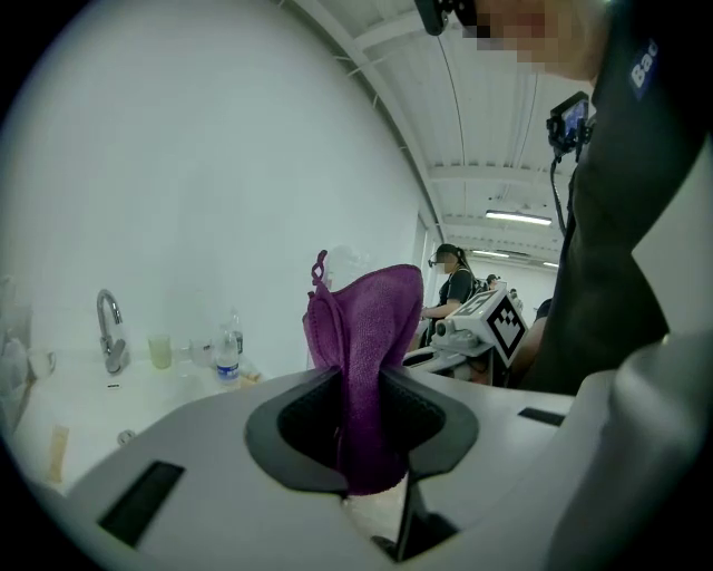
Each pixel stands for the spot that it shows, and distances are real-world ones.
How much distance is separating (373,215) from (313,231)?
703 mm

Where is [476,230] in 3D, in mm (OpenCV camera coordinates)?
(2901, -1308, 3497)

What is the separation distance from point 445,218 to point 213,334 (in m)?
4.379

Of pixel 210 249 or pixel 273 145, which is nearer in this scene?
pixel 210 249

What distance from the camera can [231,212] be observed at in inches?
21.09

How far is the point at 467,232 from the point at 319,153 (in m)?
4.263

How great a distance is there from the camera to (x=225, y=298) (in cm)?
57.2

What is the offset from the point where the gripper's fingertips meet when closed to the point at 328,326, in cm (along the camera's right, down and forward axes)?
(-2.8, -2.4, 0.3)

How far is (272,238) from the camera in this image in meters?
0.708

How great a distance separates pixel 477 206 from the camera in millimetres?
2751

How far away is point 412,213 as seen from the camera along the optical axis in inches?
89.49

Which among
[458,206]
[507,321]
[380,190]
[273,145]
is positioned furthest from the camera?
[458,206]

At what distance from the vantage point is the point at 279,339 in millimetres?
816

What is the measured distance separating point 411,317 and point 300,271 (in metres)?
0.835

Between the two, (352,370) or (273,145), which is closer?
(352,370)

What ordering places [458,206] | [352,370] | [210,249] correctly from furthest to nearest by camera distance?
[458,206]
[210,249]
[352,370]

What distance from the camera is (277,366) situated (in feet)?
2.691

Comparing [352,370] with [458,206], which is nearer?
[352,370]

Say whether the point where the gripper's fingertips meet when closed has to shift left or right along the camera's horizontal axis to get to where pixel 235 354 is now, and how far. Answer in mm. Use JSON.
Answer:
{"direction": "left", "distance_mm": 347}

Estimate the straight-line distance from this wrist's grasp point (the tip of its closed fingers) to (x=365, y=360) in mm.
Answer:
13

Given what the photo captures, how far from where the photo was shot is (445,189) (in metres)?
2.510

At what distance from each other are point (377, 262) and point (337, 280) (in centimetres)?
73.2

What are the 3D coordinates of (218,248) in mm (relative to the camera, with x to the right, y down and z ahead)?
(-525, -136, 525)

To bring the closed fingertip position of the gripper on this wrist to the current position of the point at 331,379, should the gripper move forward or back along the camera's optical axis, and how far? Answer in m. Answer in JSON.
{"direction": "back", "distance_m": 0.019}

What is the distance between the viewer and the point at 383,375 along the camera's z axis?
0.094 m

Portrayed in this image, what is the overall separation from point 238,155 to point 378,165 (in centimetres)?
120.9

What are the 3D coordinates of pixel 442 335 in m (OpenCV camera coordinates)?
(0.107, 0.065, 0.193)
